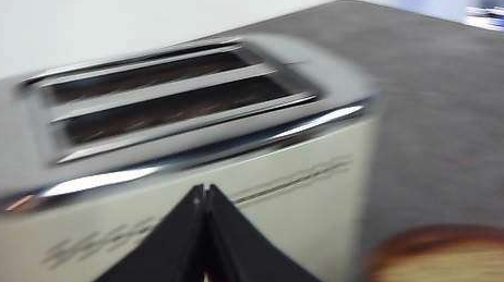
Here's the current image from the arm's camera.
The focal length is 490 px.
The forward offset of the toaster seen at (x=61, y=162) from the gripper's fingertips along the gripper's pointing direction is 0.10m.
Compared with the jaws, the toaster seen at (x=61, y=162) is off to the left.
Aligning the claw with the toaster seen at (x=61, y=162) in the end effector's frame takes 0.07m to the left and 0.04m down.
